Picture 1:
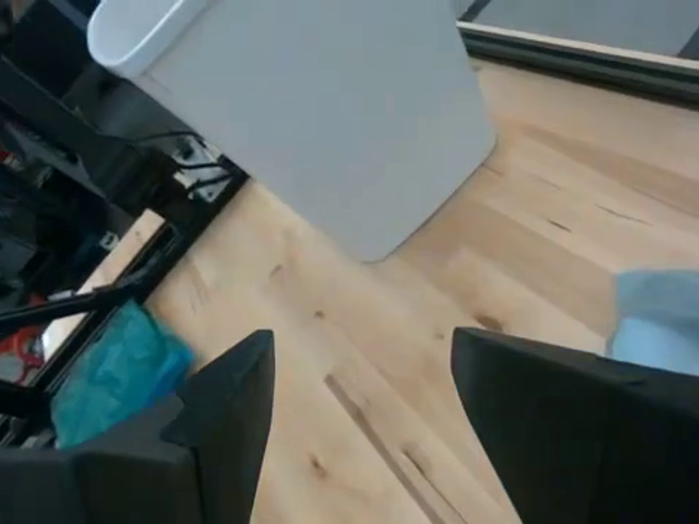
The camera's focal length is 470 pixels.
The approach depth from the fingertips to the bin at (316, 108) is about 25.6 centimeters.
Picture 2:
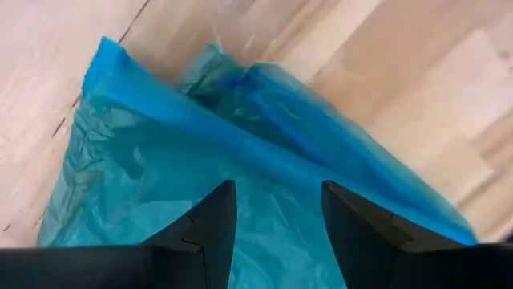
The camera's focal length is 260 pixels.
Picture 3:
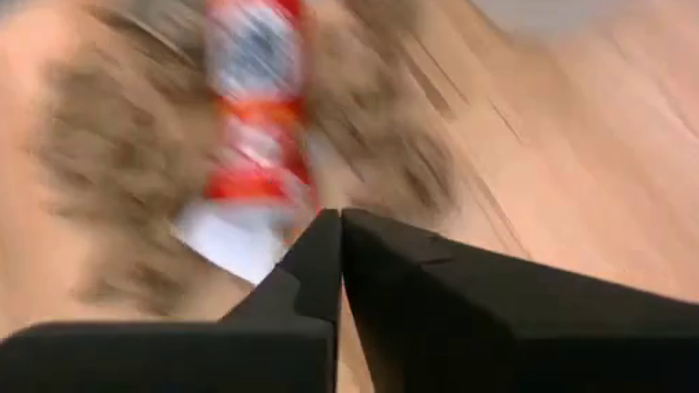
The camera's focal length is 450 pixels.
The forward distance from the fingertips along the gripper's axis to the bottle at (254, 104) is 16.0 centimeters.
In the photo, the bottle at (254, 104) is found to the left of the gripper.
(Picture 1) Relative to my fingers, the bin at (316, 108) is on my left.
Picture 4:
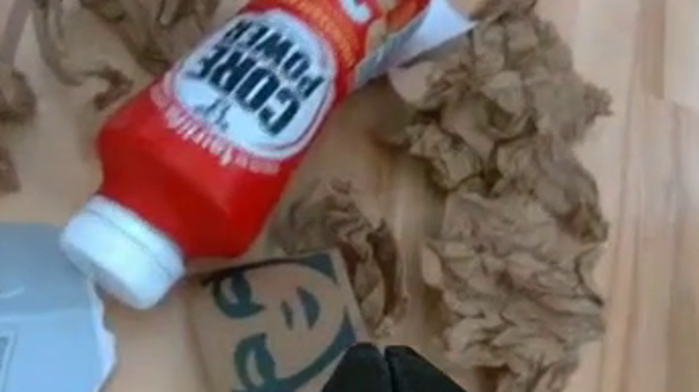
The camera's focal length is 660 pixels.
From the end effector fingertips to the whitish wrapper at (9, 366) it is 16.8 centimeters.
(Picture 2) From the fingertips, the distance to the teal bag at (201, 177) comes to 5.4 centimeters.
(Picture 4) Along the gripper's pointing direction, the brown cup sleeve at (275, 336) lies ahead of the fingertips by 12.7 centimeters.
